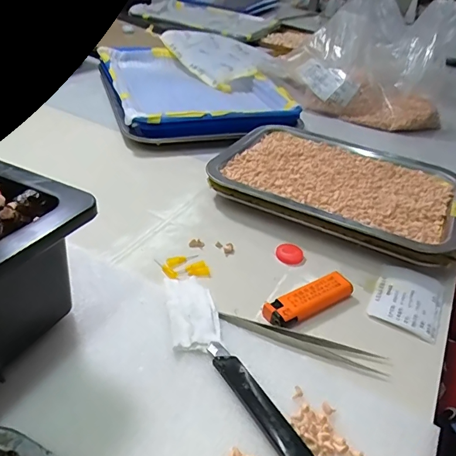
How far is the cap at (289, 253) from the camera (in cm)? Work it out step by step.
Edge pixels: (275, 254), (303, 254)
Real span across the view ≈ 2.7 cm
Span in the image = 303 - 275 = 28 px
Focal length ≈ 420 px
Depth = focal length × real span / span in the image = 420 × 2.7 / 28 = 40.5 cm
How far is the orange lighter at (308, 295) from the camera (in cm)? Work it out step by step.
Edge pixels: (265, 319), (349, 281)
Real span across the view ≈ 7.4 cm
Span in the image = √((349 - 265)² + (319 - 281)²) = 92 px
Depth = focal length × real span / span in the image = 420 × 7.4 / 92 = 33.8 cm
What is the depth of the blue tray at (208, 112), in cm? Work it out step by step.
Edge pixels: (111, 104), (301, 107)
Real span across the view ≈ 30.7 cm
Span in the image = √((301 - 111)² + (107 - 104)²) = 190 px
Depth = focal length × real span / span in the image = 420 × 30.7 / 190 = 67.9 cm
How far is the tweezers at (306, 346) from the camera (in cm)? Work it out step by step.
Edge pixels: (218, 314), (387, 366)
Real span across the view ≈ 12.9 cm
Span in the image = √((387 - 218)² + (366 - 314)²) = 177 px
Depth = focal length × real span / span in the image = 420 × 12.9 / 177 = 30.6 cm
